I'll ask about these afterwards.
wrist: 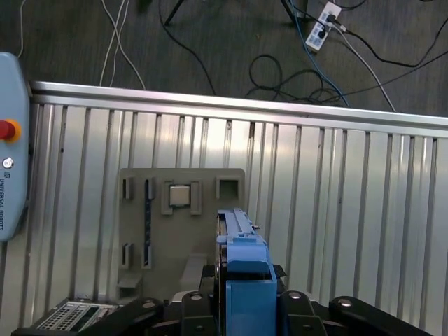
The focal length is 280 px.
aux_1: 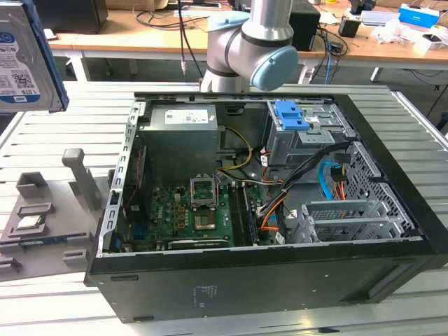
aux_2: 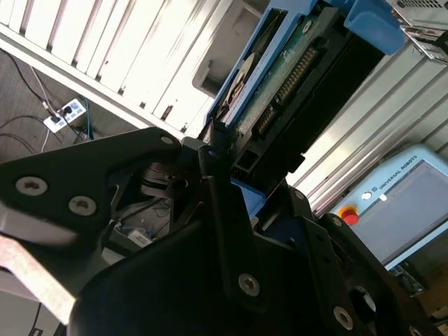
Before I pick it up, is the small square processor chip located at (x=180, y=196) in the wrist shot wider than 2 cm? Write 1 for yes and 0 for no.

1

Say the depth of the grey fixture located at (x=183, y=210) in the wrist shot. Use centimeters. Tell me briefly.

Somewhere near 45.9 cm.

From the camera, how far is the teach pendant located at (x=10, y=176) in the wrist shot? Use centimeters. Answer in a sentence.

The teach pendant located at (x=10, y=176) in the wrist shot sits about 42.8 cm away.

